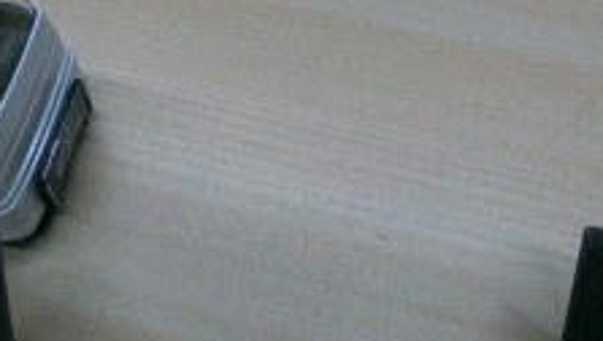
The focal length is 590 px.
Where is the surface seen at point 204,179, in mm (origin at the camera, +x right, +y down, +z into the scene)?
(-19, 2, 112)

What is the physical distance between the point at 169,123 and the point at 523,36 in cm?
8.1

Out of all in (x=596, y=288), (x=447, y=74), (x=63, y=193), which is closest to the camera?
(x=596, y=288)

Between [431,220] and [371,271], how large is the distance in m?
0.016

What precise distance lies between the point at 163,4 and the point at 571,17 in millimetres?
94

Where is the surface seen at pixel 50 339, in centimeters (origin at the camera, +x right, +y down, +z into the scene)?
(-4.2, 2.8, 9.3)

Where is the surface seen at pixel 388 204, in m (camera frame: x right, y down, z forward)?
(0.016, 0.006, 0.113)

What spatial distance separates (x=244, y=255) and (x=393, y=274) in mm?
26

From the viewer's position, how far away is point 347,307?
10.1 cm

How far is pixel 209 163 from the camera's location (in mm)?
114

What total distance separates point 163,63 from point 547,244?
8.4 cm

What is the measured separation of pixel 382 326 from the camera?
0.100 metres

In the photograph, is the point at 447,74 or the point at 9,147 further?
the point at 447,74

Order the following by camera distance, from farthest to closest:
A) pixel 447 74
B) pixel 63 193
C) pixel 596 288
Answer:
1. pixel 447 74
2. pixel 63 193
3. pixel 596 288

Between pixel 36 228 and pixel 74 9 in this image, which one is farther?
pixel 74 9

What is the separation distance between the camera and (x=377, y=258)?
4.20 inches

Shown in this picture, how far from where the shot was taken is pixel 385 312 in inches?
3.99

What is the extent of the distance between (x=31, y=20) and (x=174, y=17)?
1.72 inches

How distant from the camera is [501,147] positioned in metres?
0.122

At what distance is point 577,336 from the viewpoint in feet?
0.316

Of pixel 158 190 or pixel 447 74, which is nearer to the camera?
pixel 158 190

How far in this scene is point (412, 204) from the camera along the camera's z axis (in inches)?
4.45

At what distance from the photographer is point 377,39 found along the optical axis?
13.5 cm
